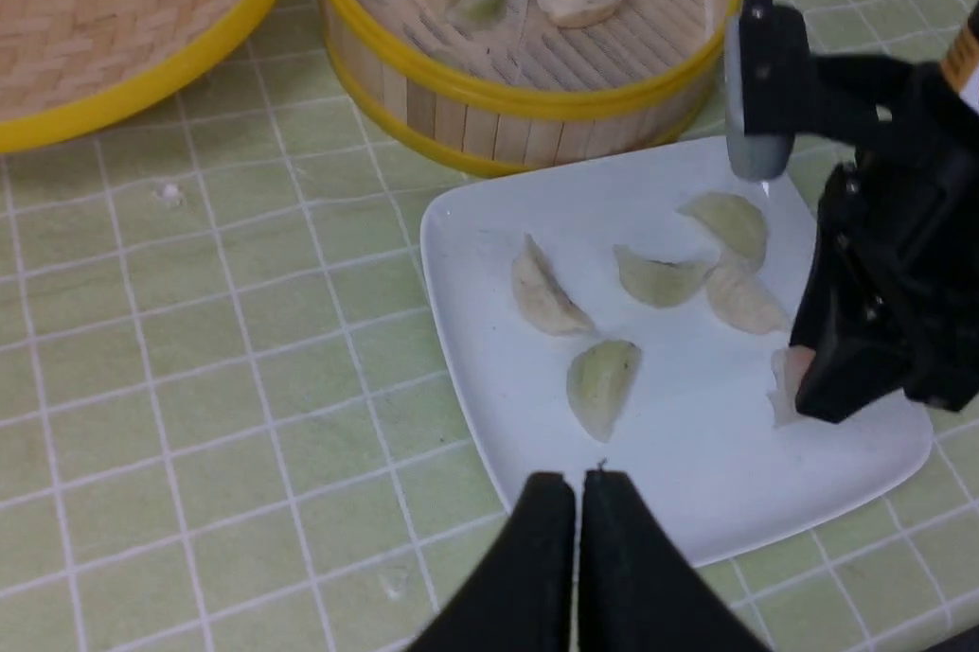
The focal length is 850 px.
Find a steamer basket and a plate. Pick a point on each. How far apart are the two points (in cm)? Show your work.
Steamer basket: pixel (520, 93), depth ≈ 45.5 cm
Plate: pixel (483, 284), depth ≈ 46.9 cm
Gap in the image plane ≈ 10.3 cm
Depth gap = 46.9 − 45.5 = 1.4 cm
Total distance = √(gap in the image plane² + depth gap²) = √(10.3² + 1.4²) = 10.4 cm
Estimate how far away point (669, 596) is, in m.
0.08
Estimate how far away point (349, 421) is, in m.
0.43
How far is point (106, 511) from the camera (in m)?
0.39
